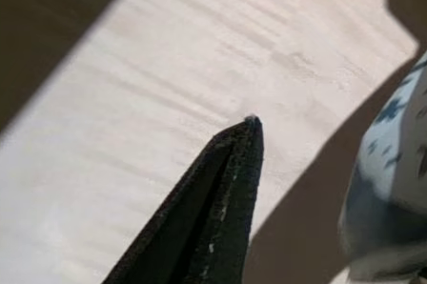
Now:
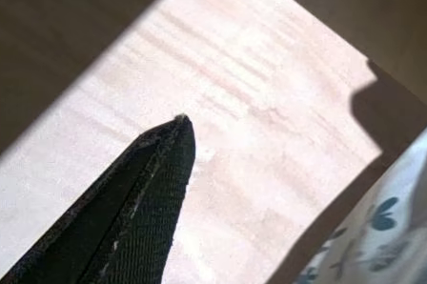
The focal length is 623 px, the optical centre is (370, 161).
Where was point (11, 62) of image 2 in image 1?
[15, 17]
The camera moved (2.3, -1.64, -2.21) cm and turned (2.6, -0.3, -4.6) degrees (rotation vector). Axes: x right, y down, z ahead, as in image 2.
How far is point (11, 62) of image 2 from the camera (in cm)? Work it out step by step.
Same point in image 1: (15, 17)
Lens distortion: too large to triangulate
Depth: about 30.2 cm
